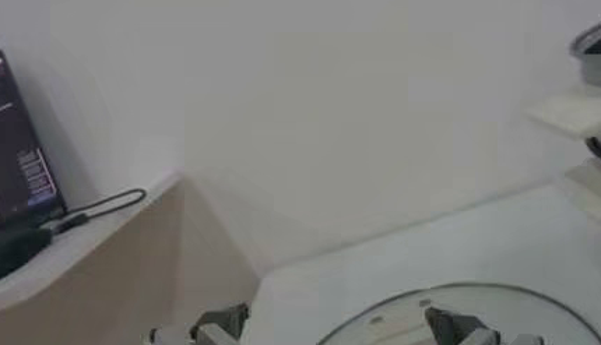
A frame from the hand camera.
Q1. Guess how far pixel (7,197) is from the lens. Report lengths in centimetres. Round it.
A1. 72cm

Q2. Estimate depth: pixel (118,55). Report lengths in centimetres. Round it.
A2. 68cm

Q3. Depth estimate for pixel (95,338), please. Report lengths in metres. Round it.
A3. 0.81m

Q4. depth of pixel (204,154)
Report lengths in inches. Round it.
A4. 27in

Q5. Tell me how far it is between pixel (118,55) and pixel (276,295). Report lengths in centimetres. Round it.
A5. 41cm

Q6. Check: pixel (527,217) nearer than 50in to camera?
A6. Yes

